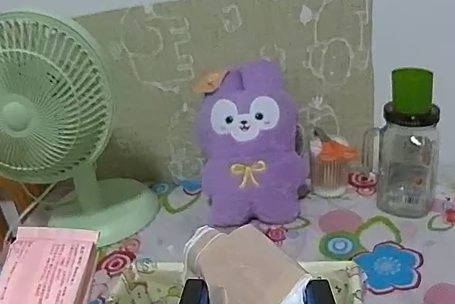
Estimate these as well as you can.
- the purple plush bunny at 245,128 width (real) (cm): 12.2
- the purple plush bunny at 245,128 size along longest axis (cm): 21.6
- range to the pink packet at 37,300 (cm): 13.4
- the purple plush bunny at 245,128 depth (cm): 56.6
